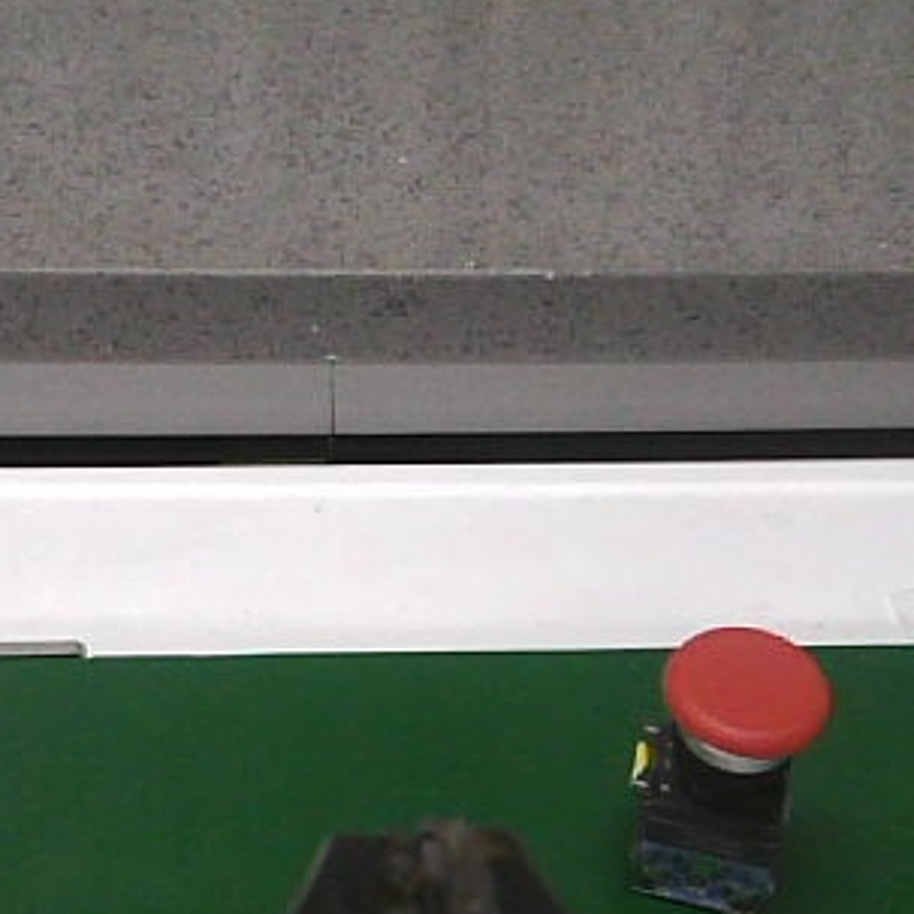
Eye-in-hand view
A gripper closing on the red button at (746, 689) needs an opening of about 0.04 metres.
